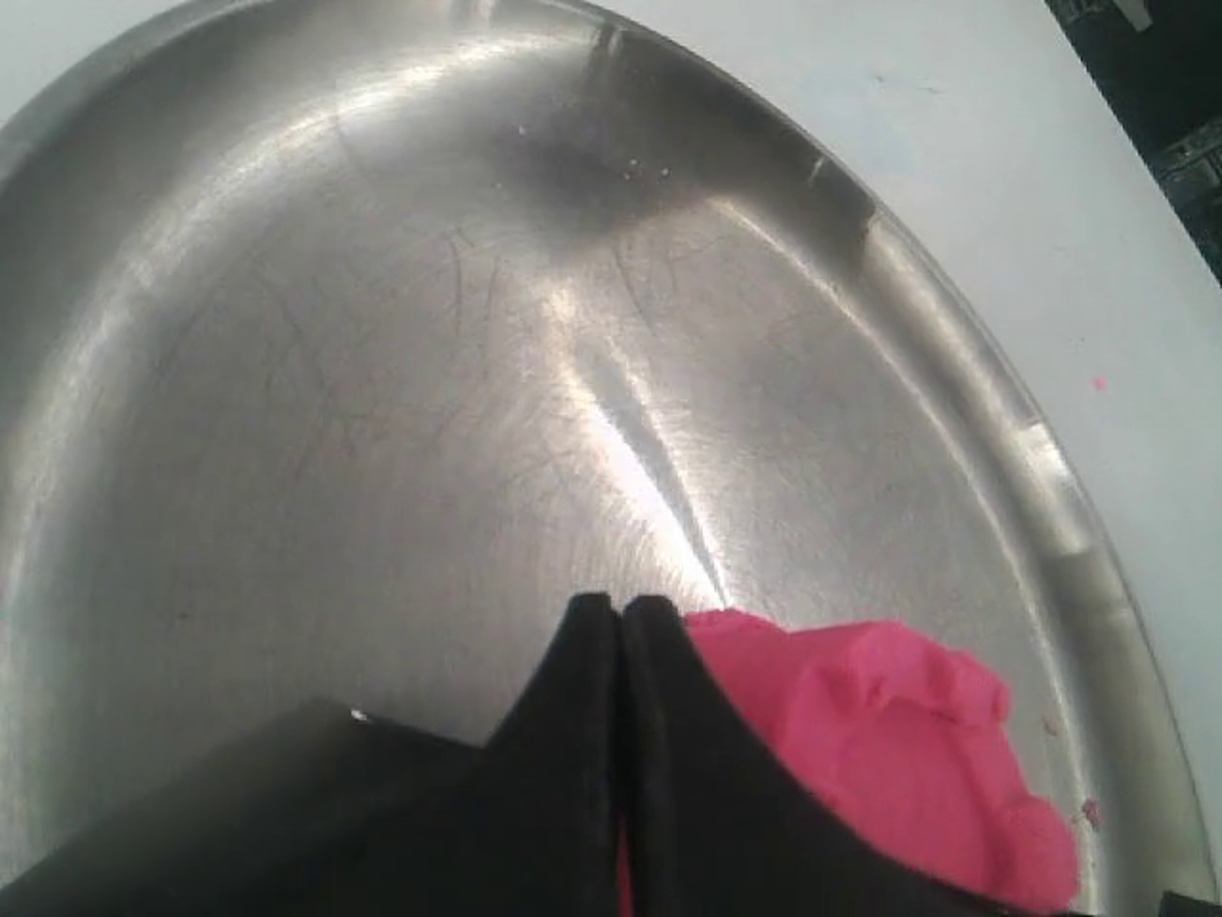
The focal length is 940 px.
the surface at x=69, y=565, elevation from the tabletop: 0 mm
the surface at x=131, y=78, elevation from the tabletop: 16 mm
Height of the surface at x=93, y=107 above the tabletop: 16 mm
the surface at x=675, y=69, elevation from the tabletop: 16 mm
